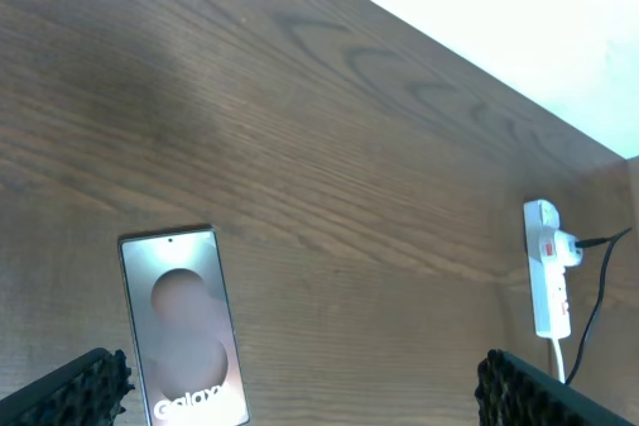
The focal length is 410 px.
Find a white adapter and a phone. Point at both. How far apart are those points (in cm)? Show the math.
White adapter: pixel (555, 253), depth: about 57.6 cm
Phone: pixel (195, 402), depth: about 31.8 cm
Difference across the image: about 45.1 cm
Depth difference = 57.6 - 31.8 = 25.8 cm
Distance = sqrt(difference across the image^2 + depth difference^2) = sqrt(45.1^2 + 25.8^2) = 52.0 cm
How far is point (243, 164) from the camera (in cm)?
38.7
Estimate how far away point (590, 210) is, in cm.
78.1
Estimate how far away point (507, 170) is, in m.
0.644
